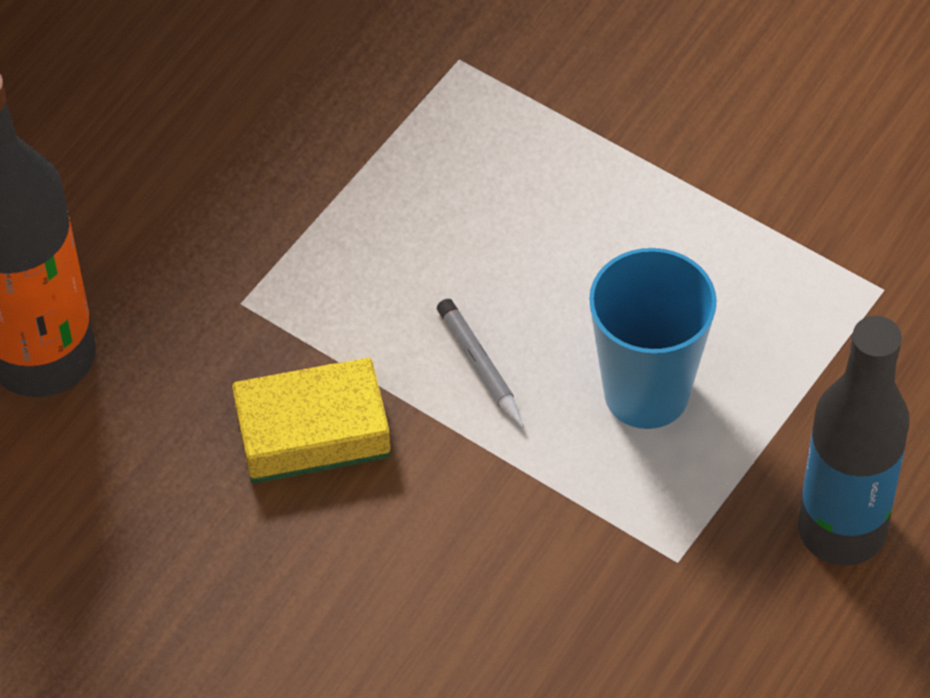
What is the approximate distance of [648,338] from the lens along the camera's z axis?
208.8 cm

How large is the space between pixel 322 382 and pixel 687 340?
251mm

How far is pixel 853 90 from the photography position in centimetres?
223.8

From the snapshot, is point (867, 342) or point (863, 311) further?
point (863, 311)

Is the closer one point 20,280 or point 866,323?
point 866,323

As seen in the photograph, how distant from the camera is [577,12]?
89.86 inches

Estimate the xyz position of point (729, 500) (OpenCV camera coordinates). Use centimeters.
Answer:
(17.9, 10.2, 204.5)

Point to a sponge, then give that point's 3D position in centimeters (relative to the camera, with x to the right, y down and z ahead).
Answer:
(311, 420), at (-10.4, 4.8, 204.4)

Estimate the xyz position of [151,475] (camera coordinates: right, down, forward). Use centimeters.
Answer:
(-21.4, 8.7, 206.1)

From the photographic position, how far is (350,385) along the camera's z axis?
2.06 meters

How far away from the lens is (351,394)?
2.05 metres

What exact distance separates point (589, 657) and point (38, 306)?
0.43 meters

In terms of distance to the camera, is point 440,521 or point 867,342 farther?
point 440,521

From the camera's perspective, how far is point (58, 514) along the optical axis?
204.5 cm

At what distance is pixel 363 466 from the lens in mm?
2063

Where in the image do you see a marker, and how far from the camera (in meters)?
(479, 357), 2.095 meters

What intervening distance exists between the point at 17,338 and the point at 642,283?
42.4cm

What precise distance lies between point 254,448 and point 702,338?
31.0cm

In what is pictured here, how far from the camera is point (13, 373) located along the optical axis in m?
2.08
